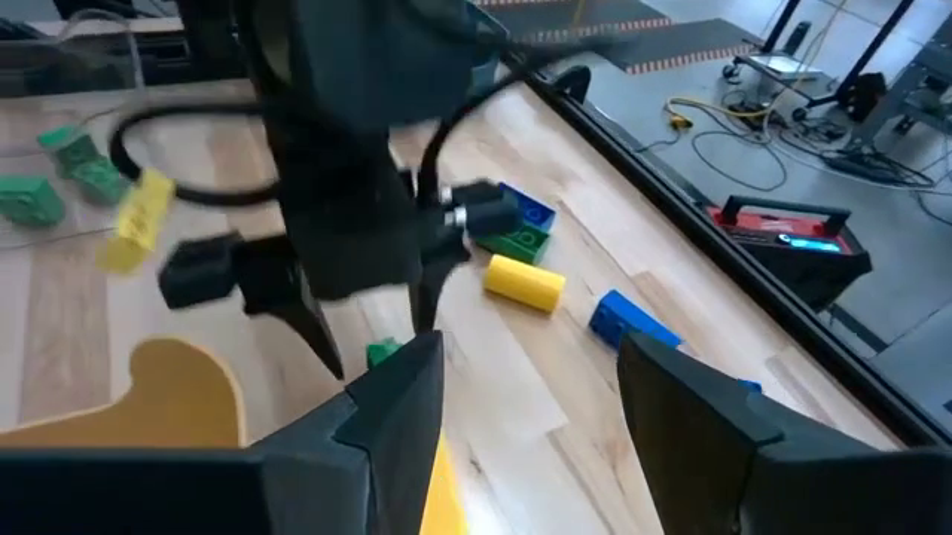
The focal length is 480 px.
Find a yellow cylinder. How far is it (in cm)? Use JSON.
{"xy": [530, 284], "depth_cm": 38.1}
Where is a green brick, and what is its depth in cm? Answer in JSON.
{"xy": [31, 202], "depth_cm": 35.8}
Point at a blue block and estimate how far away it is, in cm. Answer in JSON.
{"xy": [619, 317], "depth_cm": 36.2}
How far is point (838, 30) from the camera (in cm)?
314.0
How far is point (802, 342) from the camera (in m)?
0.410
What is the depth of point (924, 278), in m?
2.031
